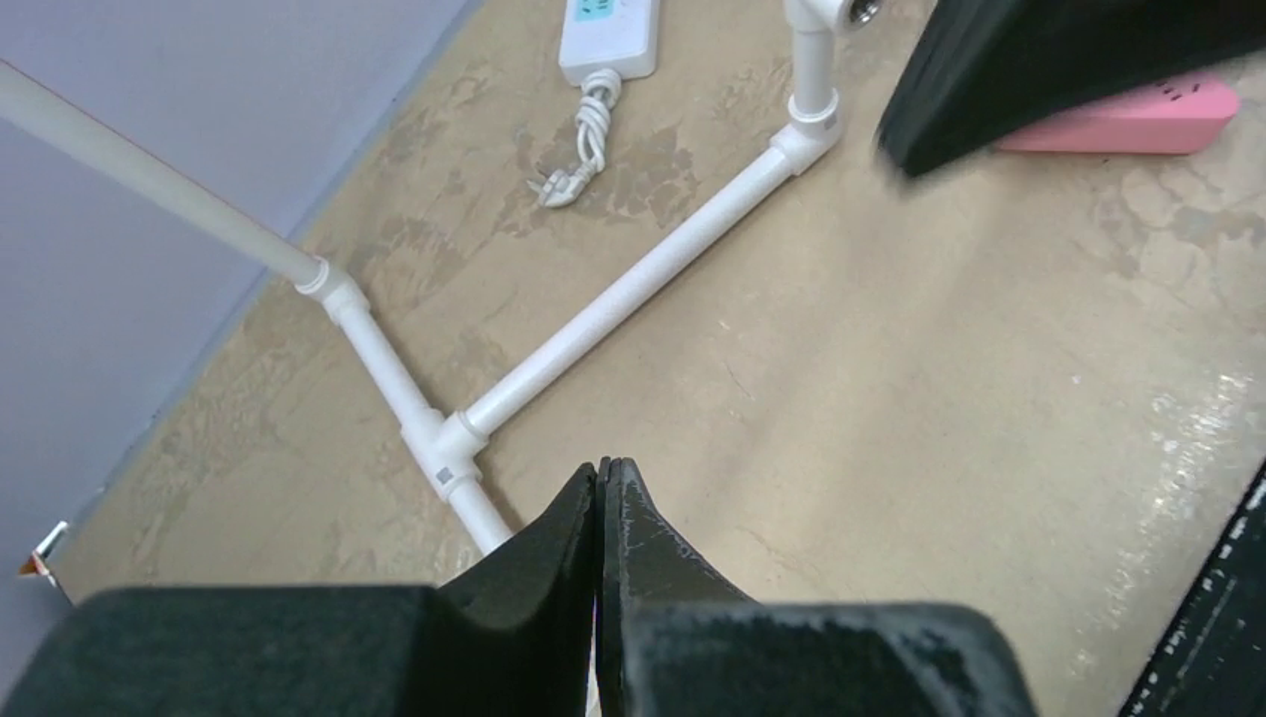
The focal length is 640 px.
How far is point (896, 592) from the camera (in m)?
0.381
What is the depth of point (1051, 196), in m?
0.422
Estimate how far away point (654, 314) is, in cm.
47.8
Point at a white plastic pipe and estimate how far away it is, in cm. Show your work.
Pixel: (771, 171)
Edge pixels: (474, 426), (785, 157)
Size in the image = sqrt((785 - 474)^2 + (426 - 157)^2) = 411 px
True size: about 29.6 cm
Depth = focal length * true size / size in the image = 640 * 29.6 / 411 = 46.1 cm
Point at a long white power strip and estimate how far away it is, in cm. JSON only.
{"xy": [608, 45], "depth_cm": 52.6}
